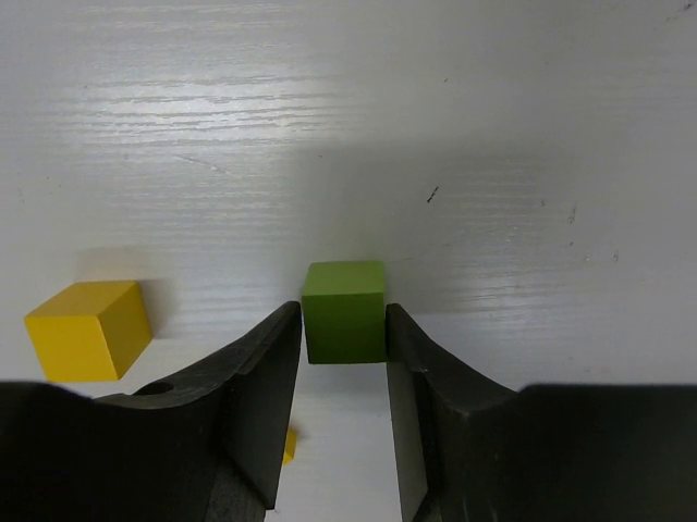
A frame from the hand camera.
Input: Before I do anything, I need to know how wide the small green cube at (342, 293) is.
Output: I'd say 25 millimeters.
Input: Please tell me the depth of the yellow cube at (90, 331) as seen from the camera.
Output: Around 132 millimeters.
